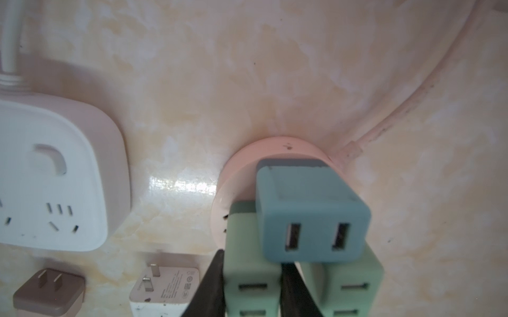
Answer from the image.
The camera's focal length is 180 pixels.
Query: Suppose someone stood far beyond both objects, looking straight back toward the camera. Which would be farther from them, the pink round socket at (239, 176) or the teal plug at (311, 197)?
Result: the teal plug
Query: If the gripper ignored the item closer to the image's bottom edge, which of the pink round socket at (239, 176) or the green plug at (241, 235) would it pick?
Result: the pink round socket
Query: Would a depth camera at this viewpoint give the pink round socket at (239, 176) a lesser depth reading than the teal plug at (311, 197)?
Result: no
